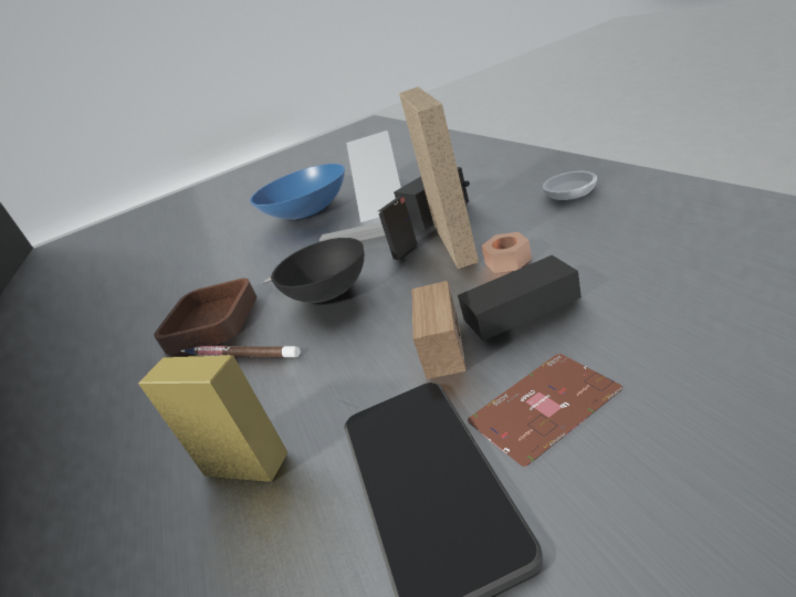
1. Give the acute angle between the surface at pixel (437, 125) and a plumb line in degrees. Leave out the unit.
0
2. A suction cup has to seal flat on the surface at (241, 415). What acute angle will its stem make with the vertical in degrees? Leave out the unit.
90
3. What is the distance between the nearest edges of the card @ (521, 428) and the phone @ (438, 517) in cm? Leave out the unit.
0.4
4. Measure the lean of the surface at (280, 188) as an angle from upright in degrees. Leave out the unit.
32
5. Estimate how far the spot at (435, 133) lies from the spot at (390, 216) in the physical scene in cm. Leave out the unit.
12.3
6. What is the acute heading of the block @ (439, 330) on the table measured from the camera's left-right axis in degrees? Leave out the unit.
89
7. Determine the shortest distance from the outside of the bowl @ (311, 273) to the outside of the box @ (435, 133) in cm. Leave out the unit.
8.3
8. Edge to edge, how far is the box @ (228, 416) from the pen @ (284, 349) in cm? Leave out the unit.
10.1
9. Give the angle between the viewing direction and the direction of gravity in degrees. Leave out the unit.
60
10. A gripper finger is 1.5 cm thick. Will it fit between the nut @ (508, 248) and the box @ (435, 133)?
No.
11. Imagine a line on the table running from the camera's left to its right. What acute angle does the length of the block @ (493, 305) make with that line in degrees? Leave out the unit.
18
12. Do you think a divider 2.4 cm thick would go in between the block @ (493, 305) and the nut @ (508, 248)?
Yes.
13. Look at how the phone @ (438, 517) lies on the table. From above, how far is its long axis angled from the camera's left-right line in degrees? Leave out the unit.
73
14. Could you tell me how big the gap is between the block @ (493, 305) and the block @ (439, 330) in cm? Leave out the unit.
0.5
